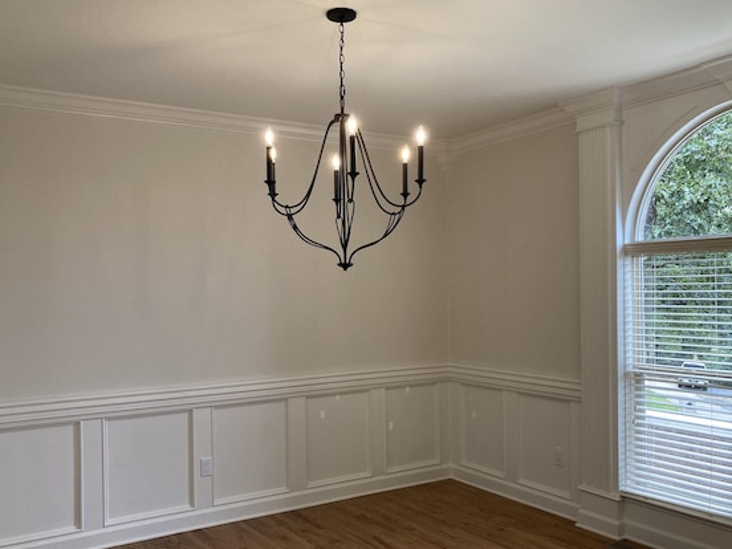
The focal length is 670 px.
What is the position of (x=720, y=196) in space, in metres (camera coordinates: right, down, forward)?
(1.88, -0.41, 3.58)

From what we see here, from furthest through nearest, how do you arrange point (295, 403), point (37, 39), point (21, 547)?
point (295, 403)
point (21, 547)
point (37, 39)

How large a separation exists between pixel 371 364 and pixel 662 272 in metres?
2.09

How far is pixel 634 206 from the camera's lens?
12.9 ft

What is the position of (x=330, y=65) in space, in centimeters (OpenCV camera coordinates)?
(-18, -106, 340)

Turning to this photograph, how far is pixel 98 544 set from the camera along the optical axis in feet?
12.5

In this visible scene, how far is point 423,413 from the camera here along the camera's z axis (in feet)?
16.9

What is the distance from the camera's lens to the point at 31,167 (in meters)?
3.74

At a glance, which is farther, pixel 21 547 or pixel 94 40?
pixel 21 547

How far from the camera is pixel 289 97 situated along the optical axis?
397 centimetres

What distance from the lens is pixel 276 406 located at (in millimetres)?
4491

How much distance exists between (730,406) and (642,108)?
1711 millimetres

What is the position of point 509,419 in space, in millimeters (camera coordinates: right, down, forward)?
(1018, 1029, 4728)

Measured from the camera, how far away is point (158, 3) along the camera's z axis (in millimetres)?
2631

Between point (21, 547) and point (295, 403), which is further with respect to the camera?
point (295, 403)

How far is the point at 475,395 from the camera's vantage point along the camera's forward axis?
16.6 feet

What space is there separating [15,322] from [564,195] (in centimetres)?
339

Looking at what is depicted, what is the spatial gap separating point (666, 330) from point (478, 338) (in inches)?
58.9

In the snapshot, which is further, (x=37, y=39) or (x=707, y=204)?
(x=707, y=204)

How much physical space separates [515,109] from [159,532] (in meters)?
3.45

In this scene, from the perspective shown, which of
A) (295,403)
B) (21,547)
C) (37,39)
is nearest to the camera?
(37,39)

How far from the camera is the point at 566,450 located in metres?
4.31

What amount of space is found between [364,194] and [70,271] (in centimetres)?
212
